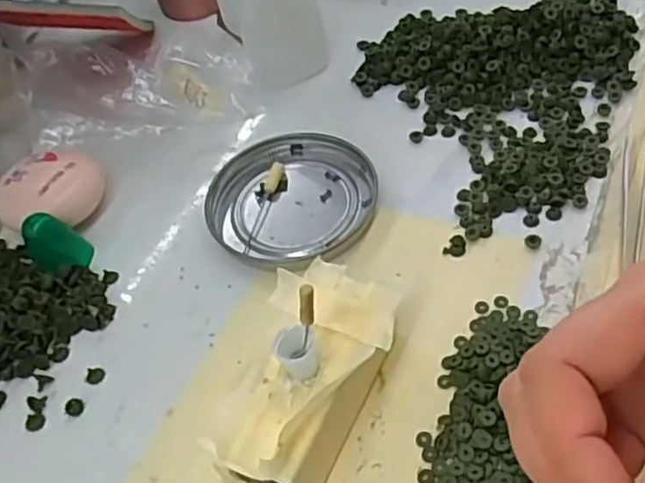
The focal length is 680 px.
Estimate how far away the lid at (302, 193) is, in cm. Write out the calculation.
Edges: (204, 201), (378, 201)
Physical span ≈ 8.3 cm
Apparent span = 378 − 204 = 174 px
Depth = focal length × physical span / apparent span = 680 × 8.3 / 174 = 32.4 cm
